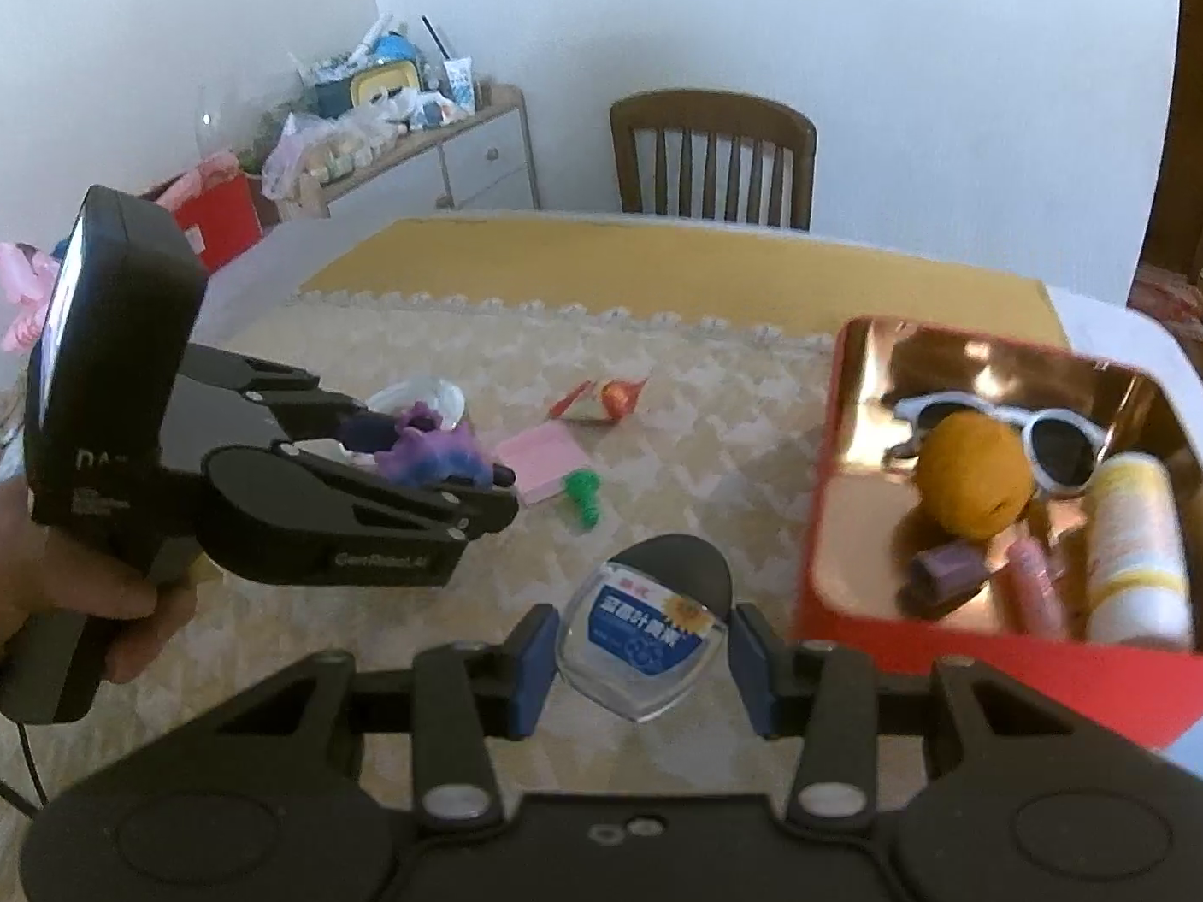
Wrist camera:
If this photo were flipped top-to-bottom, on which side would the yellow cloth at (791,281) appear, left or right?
right
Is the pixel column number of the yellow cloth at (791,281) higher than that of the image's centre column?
yes
